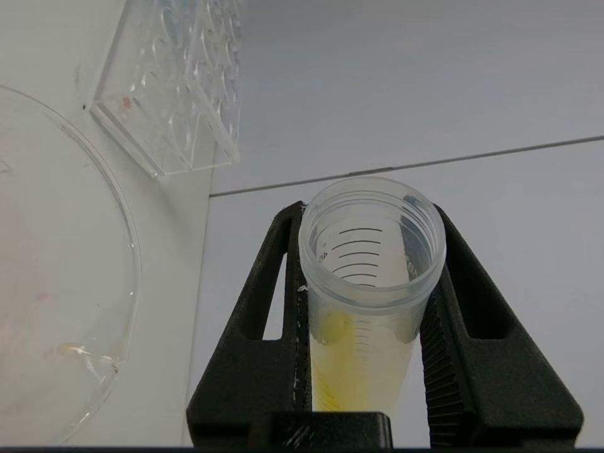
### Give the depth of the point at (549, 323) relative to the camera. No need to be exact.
Approximately 30cm

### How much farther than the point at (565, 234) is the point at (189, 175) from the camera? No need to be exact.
Approximately 9cm

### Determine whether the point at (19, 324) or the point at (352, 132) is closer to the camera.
The point at (19, 324)

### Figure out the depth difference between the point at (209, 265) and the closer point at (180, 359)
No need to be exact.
Approximately 6cm

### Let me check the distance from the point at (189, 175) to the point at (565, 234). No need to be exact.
Approximately 34cm

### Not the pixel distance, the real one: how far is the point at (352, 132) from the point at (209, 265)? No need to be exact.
Approximately 20cm

